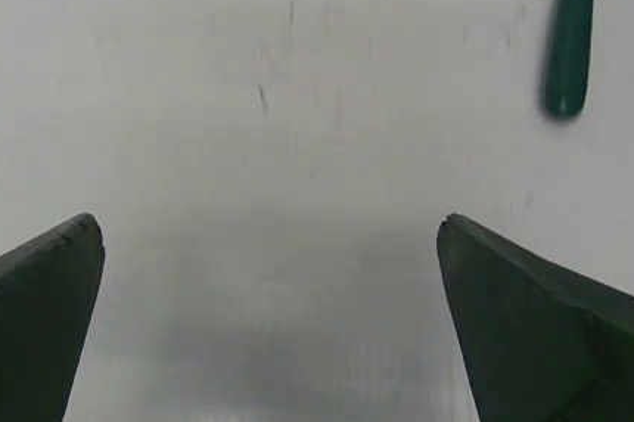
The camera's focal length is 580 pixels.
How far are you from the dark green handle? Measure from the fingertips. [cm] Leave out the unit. 13.9
